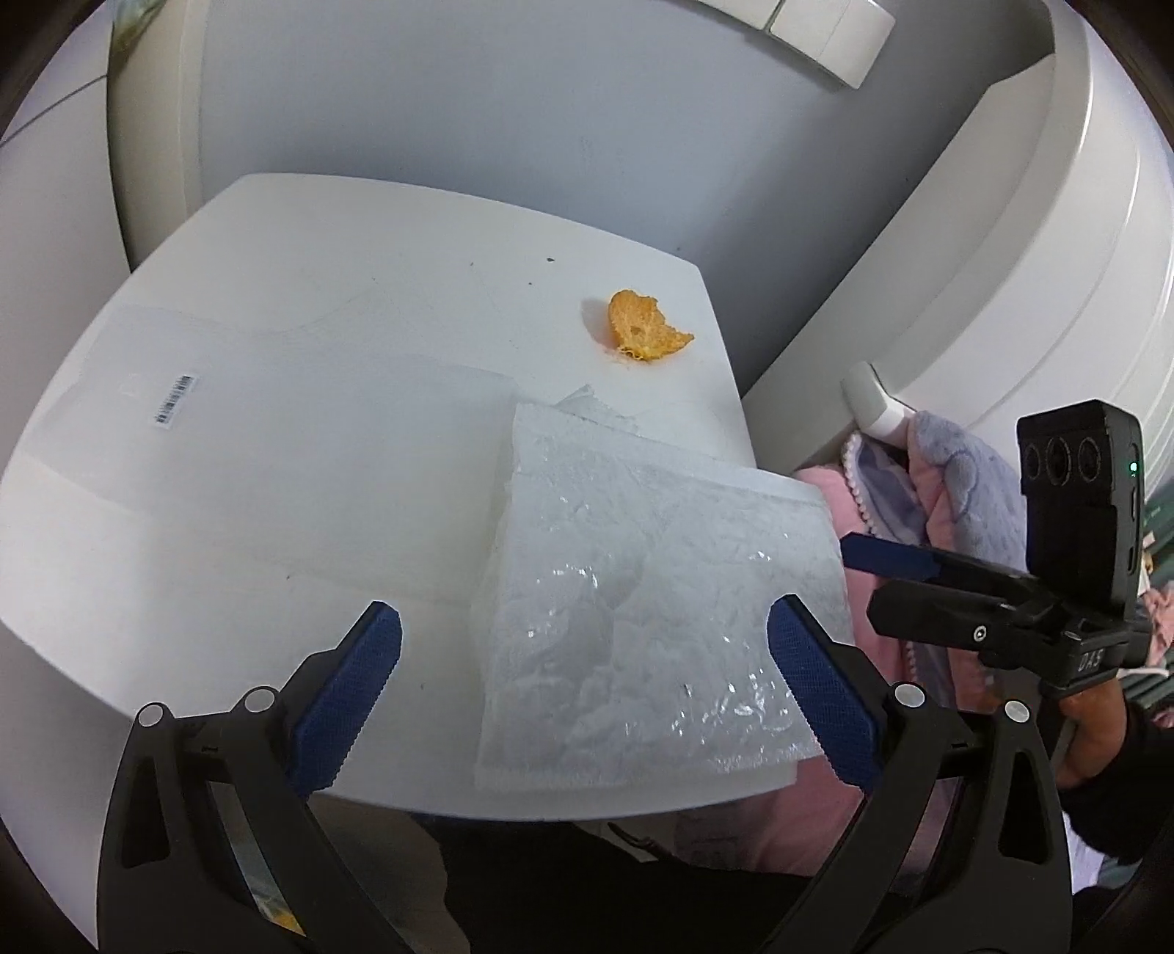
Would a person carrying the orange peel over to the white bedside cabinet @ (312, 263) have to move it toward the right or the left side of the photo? left
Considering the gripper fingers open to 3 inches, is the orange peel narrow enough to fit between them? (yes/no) yes
